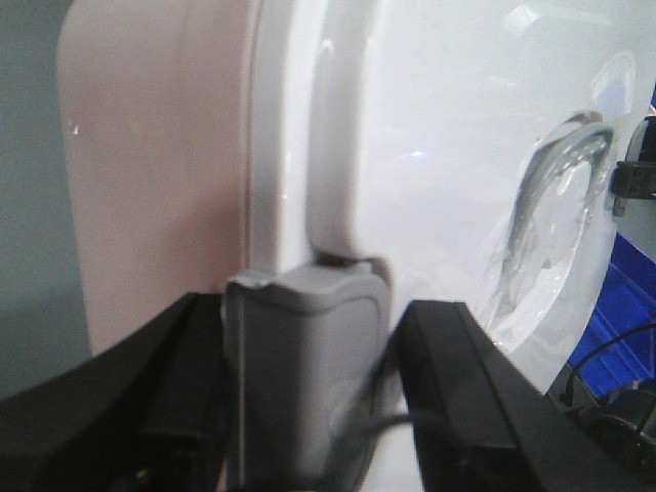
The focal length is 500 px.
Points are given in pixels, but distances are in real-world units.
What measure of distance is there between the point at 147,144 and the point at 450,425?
0.082 metres

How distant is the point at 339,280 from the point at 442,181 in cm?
4.4

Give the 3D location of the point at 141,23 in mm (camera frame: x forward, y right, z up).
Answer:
(102, -35, 40)

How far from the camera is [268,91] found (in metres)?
0.087

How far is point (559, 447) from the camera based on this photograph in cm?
6.6

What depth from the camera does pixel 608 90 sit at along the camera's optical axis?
220 millimetres

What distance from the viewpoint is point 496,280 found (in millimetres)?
197

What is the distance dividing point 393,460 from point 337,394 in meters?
0.073

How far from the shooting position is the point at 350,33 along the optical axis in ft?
0.290

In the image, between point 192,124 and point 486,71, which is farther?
point 486,71

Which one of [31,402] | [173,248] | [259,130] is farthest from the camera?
[173,248]

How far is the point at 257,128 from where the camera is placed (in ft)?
0.295

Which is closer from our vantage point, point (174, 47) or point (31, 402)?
point (31, 402)

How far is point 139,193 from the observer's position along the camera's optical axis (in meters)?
0.117

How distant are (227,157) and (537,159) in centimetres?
13.3

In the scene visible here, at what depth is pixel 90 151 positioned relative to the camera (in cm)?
12.3

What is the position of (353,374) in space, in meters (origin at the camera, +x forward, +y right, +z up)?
(0.101, 0.007, -0.030)
